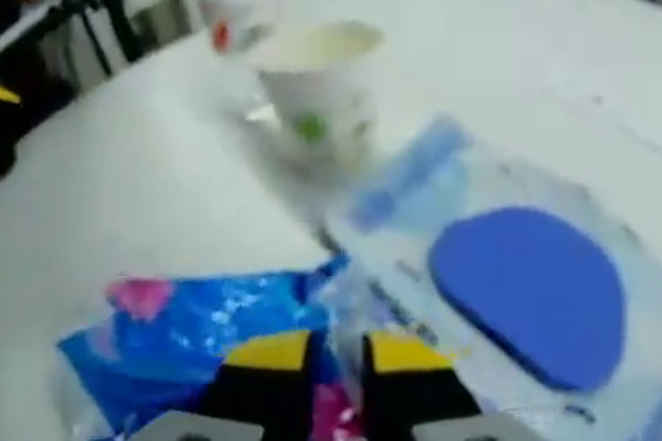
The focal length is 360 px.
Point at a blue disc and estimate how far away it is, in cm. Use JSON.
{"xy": [520, 270], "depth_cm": 14.4}
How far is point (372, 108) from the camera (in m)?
0.20
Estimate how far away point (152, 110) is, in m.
0.34
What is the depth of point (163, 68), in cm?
42.3
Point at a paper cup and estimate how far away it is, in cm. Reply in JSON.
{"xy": [313, 71], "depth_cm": 16.5}
